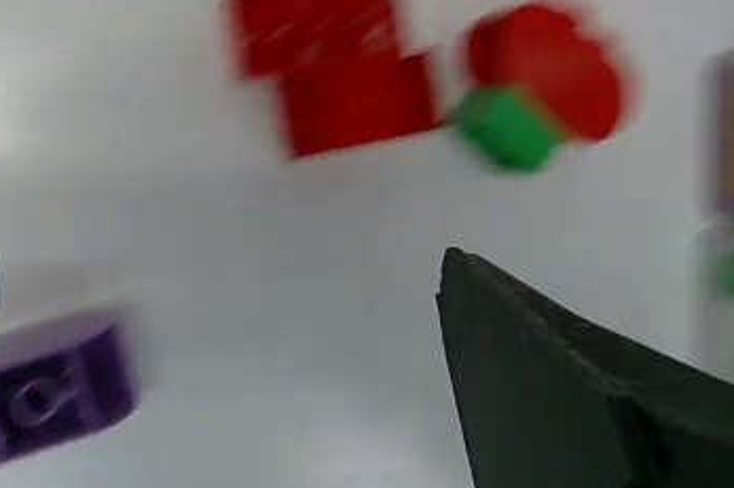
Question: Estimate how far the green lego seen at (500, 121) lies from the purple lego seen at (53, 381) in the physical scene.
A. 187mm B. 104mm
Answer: A

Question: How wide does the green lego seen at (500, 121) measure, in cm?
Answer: 2.7cm

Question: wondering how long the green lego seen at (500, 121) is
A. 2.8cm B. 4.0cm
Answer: B

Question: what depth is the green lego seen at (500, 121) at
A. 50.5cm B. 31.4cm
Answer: B

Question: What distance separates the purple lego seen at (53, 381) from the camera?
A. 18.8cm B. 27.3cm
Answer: B

